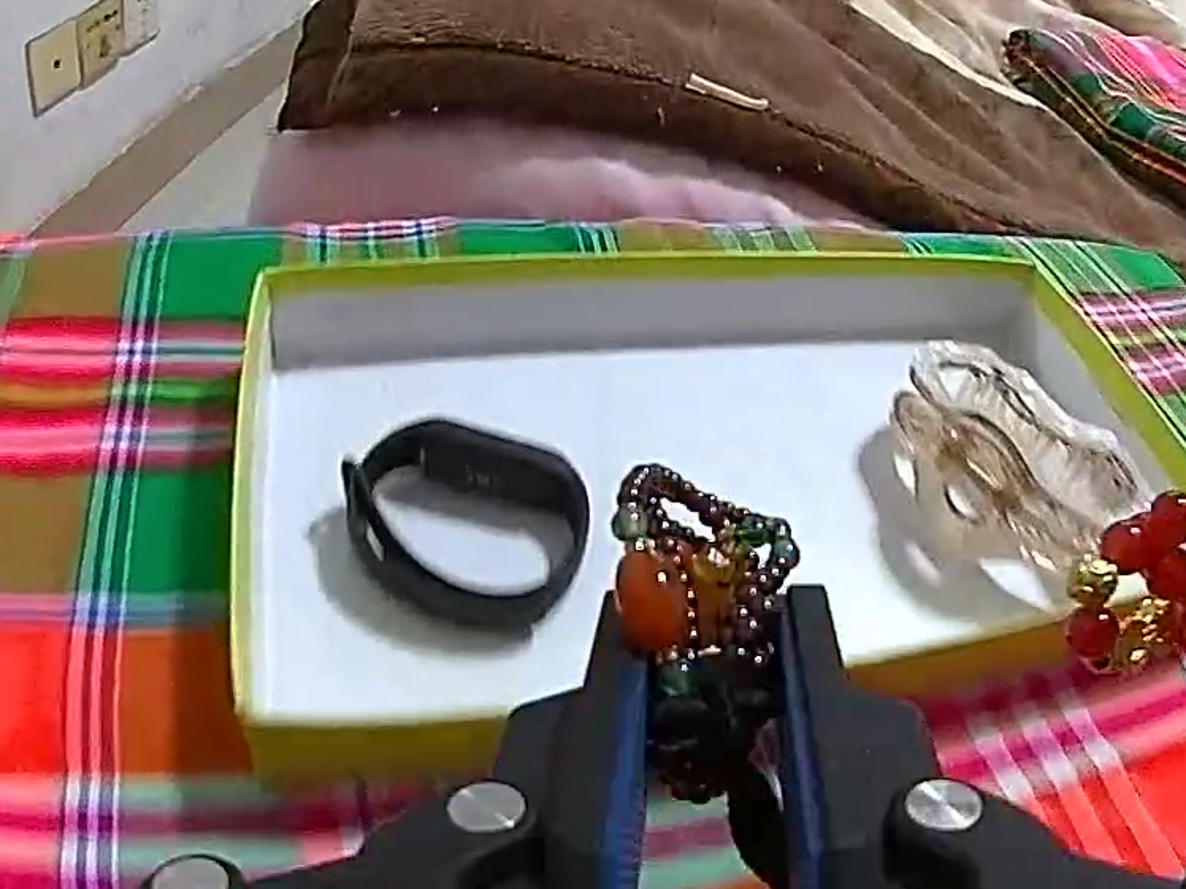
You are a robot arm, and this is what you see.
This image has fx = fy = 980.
(1) Am I right that the black wristband seen at 463,460 is wider than 2 inches? Return JSON.
Solution: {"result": true}
(2) The black wristband seen at 463,460 or the brown blanket seen at 684,8, farther from camera? Return JSON.
Solution: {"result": "brown blanket"}
(3) The brown blanket seen at 684,8 and the black wristband seen at 463,460: distance? (Unit: inches) Return JSON.
Solution: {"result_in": 13.5}
